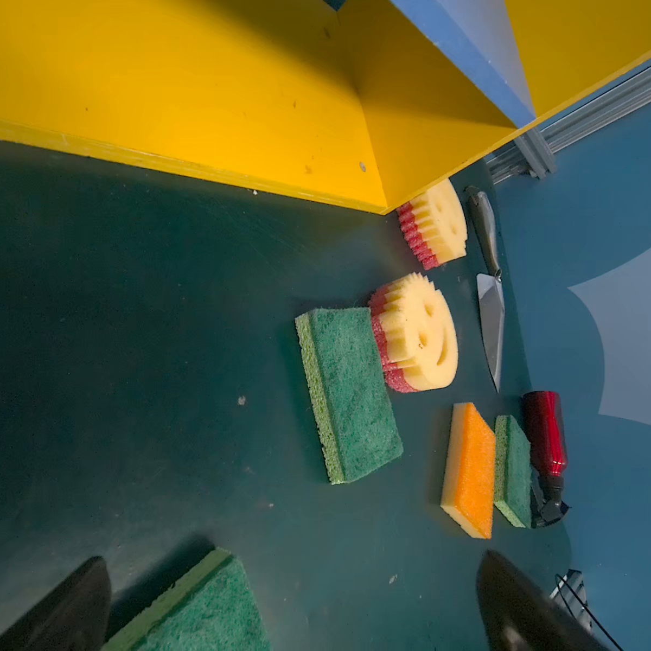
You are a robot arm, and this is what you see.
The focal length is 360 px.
After rotating the image a quarter turn to the left, would the green sponge at 361,439 sit above or below the orange-topped sponge at 469,484?
=> Below.
Facing the lens head-on, would the orange-topped sponge at 469,484 be off to your right or left?
=> Left.
Is nudging the green sponge at 361,439 to the right in the camera frame the way to close the gap between it and the gripper?
=> No.
